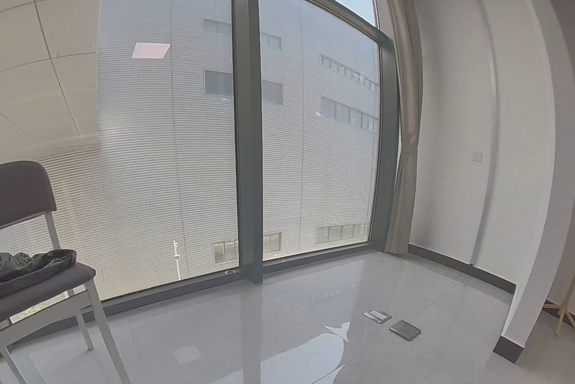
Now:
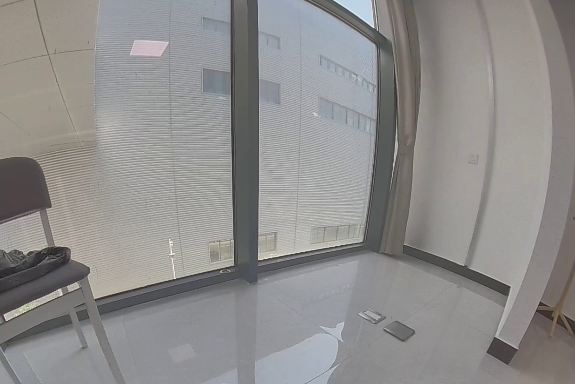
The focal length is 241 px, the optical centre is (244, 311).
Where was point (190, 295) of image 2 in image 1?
[195, 296]
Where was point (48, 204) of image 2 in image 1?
[53, 207]
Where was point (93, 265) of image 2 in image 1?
[98, 267]
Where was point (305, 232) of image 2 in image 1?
[309, 232]
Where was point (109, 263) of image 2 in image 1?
[113, 266]
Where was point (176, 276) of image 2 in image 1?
[181, 278]
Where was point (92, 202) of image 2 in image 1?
[97, 205]
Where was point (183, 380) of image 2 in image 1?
[189, 381]
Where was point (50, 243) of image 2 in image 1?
[56, 245]
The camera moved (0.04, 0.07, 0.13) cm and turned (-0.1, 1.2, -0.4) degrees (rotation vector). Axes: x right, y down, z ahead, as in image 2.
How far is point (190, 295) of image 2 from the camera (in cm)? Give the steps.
Match in image 1: (195, 296)
Lens distortion: small
Corrected for the turn = (195, 296) rotated by (0.1, -1.2, 0.4) degrees = (190, 295)
Disparity in x = 190 - 190 = 0 px, too small to triangulate
Depth by eye ≈ 137.0 cm
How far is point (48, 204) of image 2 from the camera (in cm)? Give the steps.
Match in image 1: (53, 207)
Lens distortion: too large to triangulate
Depth by eye ≈ 65.9 cm
